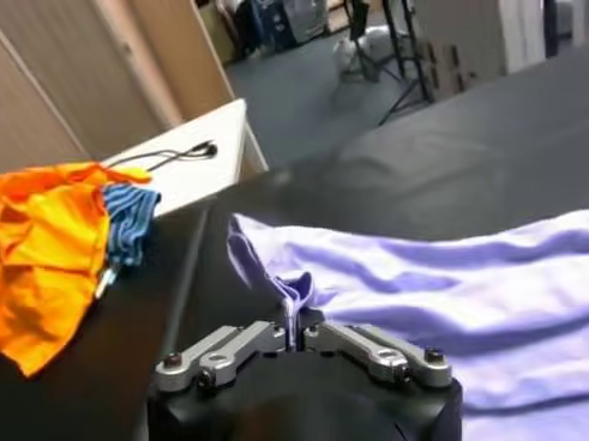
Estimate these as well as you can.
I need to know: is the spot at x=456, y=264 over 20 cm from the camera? Yes
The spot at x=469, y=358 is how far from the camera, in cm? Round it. 26 cm
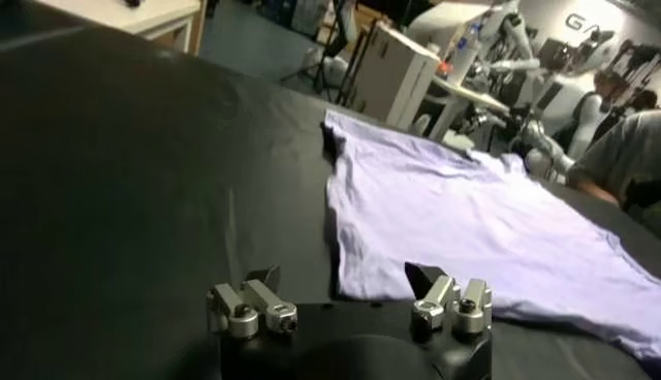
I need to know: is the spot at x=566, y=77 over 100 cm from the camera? Yes
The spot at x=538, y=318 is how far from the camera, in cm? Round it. 33 cm
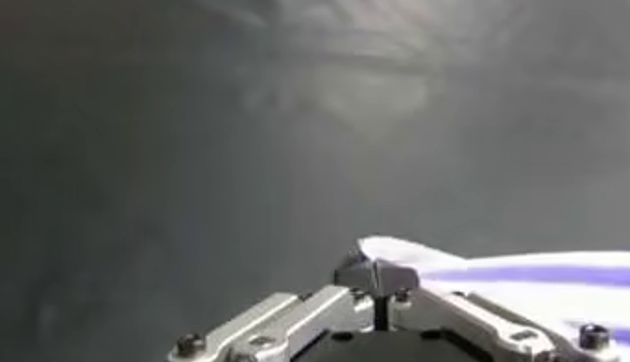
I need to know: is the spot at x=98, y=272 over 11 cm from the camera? Yes
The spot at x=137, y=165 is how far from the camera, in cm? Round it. 27 cm
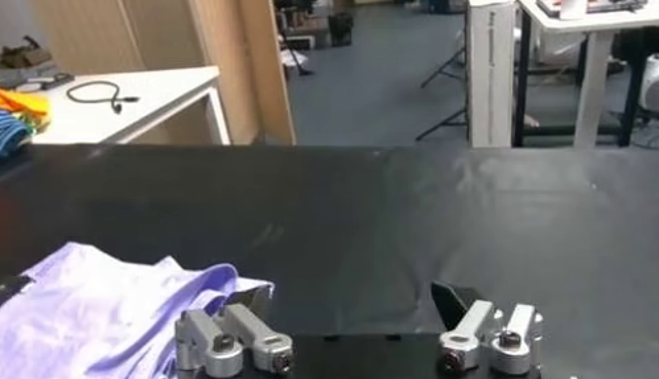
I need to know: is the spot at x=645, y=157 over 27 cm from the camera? Yes
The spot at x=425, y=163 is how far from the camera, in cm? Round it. 61 cm
